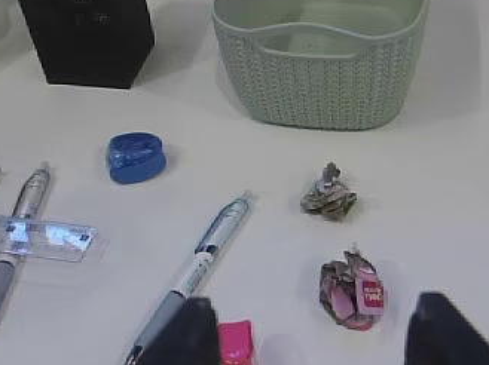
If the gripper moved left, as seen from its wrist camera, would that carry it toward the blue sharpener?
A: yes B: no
A
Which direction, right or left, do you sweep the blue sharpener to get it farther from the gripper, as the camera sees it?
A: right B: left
B
